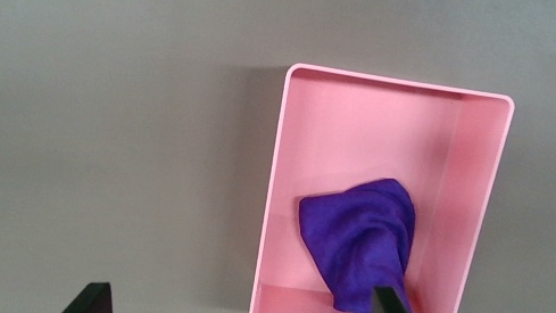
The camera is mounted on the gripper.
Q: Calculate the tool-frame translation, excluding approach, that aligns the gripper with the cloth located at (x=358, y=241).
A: 0.122 m right / 0.125 m down.
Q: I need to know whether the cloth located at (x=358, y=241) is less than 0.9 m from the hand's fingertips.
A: Yep.
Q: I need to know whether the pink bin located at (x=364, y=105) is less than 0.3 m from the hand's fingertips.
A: Nope.
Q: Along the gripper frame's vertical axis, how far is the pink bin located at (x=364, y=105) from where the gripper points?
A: 0.051 m up.
